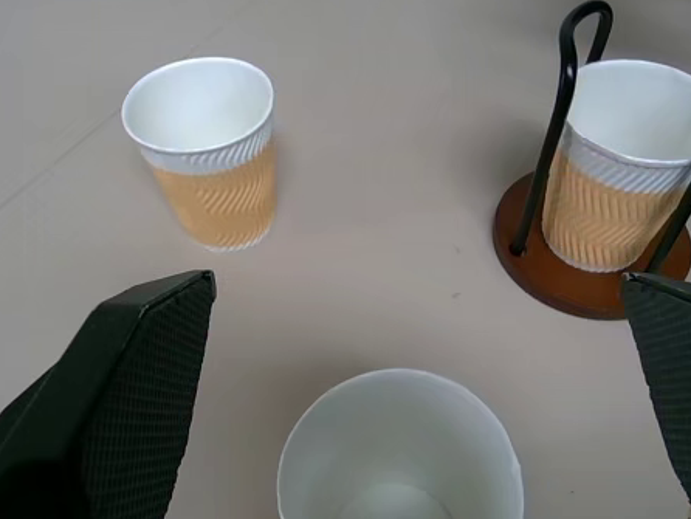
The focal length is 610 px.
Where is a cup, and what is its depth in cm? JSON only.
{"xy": [402, 490], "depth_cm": 24.8}
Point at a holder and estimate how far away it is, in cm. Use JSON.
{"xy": [566, 288], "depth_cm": 31.3}
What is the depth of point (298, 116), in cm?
41.7
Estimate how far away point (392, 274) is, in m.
0.334
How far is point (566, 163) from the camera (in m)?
0.282
